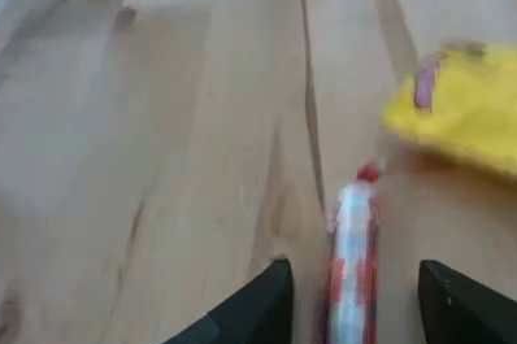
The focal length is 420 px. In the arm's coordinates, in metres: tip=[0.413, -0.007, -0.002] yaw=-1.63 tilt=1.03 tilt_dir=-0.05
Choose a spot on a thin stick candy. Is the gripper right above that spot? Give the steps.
Thin stick candy: pixel (346, 297)
Going straight down, the gripper lands at: (358, 278)
Error right in the image ≈ -0.004 m
Error up in the image ≈ -0.010 m
Image right, in the arm's axes = (cos(yaw), sin(yaw)) = (cos(-1.63), sin(-1.63)) = (-0.059, -0.998)
Image up, in the arm's axes = (-sin(yaw), cos(yaw)) = (0.998, -0.059)
Move = error right · image right + error up · image up = -0.004 · (-0.059, -0.998) + (-0.010) · (0.998, -0.059) = (-0.010, 0.005) m
New position = tip + move = (0.413, -0.007) + (-0.010, 0.005) = (0.403, -0.002) m
Length of the move = √((-0.010)² + 0.005²) = 0.011 m
Lined up (within 0.02 m)? 0.011 < 0.02, so yes
